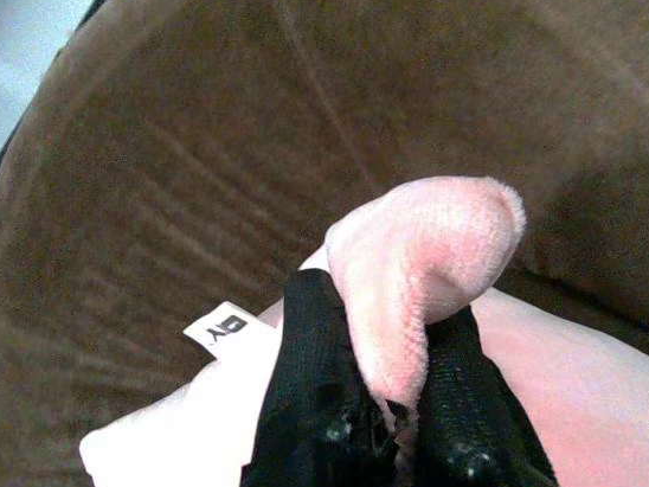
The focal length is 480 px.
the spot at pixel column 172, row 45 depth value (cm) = 36.7
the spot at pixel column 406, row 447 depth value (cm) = 6.2
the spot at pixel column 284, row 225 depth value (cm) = 43.1
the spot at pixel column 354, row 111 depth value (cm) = 32.6
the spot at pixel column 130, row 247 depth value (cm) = 46.0
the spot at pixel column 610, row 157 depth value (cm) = 23.0
